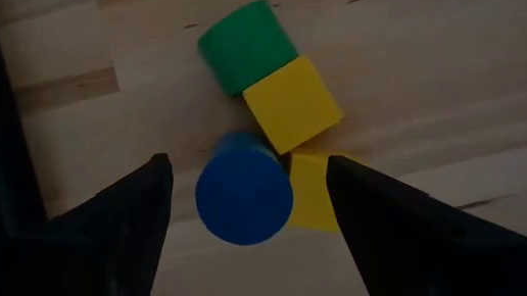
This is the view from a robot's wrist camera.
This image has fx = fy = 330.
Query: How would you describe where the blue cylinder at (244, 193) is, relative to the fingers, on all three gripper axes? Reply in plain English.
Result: The arm brings its fingertips to the blue cylinder at (244, 193) by translating the gripper 0.4 centimetres left, 0.0 centimetres down and 1.1 centimetres back.
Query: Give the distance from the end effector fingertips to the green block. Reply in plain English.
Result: The green block is located 4.9 centimetres from the end effector's fingertips.
